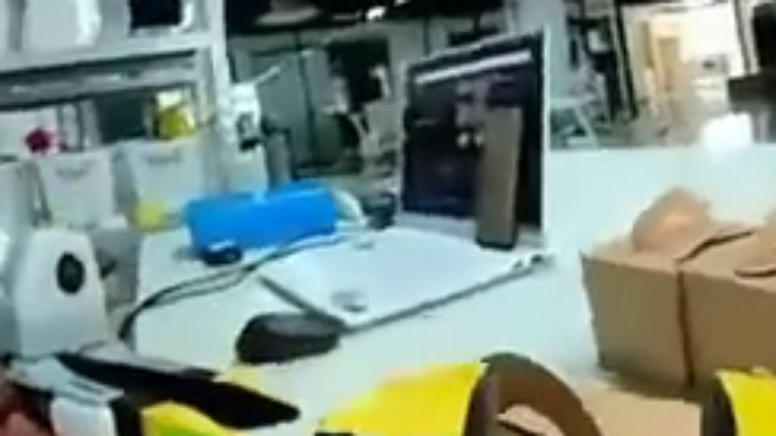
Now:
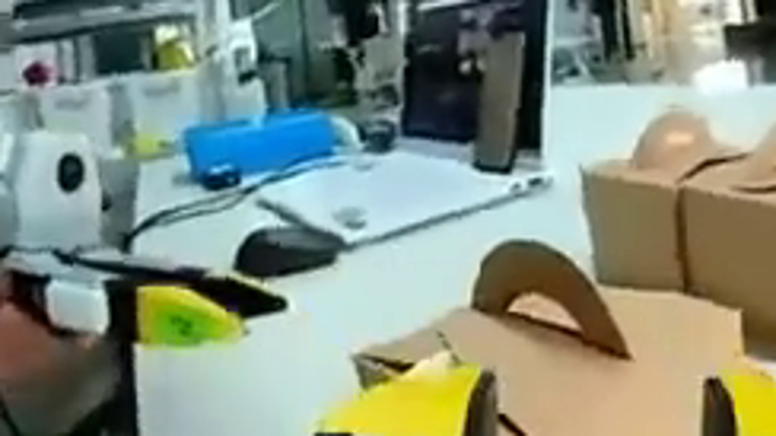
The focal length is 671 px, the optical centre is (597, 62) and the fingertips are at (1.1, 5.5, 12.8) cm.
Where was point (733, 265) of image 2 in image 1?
[735, 349]
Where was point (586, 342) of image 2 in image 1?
out of view
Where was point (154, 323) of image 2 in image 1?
out of view
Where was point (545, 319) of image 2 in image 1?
[533, 431]
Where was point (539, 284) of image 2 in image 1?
[528, 398]
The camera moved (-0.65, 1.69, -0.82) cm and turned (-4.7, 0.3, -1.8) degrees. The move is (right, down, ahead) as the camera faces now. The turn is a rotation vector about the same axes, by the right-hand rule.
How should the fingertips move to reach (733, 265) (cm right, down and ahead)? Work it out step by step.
In image 1: (735, 349)
Lens distortion: too large to triangulate
Depth by eye ≈ 36.0 cm
Right of the camera ≈ 7.6 cm
Down from the camera ≈ 11.5 cm
From the fingertips = (right, down, depth) - fingertips = (7.6, 11.5, 36.0) - (1.1, 5.5, 12.8) = (6.5, 6.0, 23.2) cm
Is that point where the fingertips would close? no
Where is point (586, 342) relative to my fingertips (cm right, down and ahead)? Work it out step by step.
In image 1: out of view, so can't triangulate
Depth by eye ≈ 19.9 cm
Right of the camera ≈ -0.3 cm
Down from the camera ≈ 8.8 cm
From the fingertips = (right, down, depth) - fingertips = (-0.3, 8.8, 19.9) - (1.1, 5.5, 12.8) = (-1.4, 3.3, 7.1) cm
Is that point where the fingertips would close? no
